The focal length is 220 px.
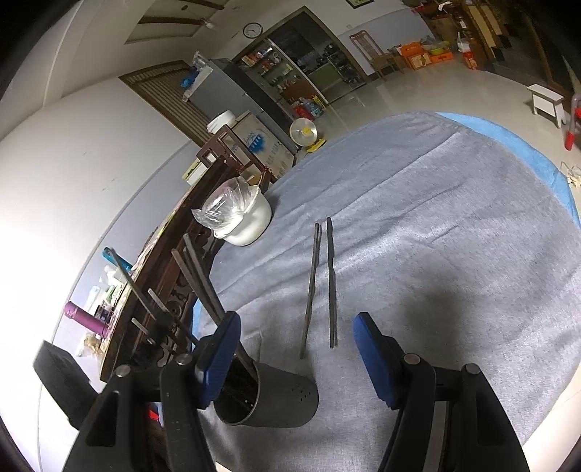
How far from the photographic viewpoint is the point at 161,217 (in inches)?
63.67

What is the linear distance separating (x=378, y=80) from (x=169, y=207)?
3.967 metres

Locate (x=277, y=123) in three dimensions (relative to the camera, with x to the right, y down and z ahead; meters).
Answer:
(-0.219, -1.720, 2.537)

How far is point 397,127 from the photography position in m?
0.456

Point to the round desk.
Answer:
[537,153]

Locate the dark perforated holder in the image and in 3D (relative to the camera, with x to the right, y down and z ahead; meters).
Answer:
[280, 396], at (-0.014, 0.137, 0.186)

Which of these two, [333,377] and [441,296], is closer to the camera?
[441,296]

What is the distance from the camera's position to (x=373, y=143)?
0.487 meters

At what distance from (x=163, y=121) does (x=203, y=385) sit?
2.838 meters

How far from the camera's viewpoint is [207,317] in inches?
20.22

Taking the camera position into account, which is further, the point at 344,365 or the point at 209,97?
the point at 209,97

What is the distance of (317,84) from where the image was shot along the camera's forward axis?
375.0 cm

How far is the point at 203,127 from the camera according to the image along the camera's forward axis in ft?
7.689

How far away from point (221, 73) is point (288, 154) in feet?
4.745

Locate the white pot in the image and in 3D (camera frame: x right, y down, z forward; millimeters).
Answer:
(251,225), at (-109, -76, 552)

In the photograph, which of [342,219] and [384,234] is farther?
[342,219]

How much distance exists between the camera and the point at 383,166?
40.7 centimetres

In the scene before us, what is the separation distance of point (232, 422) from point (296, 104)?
14.508ft

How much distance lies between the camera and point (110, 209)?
1241mm

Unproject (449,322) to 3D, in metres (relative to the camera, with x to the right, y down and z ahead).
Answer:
(0.160, 0.069, 0.182)
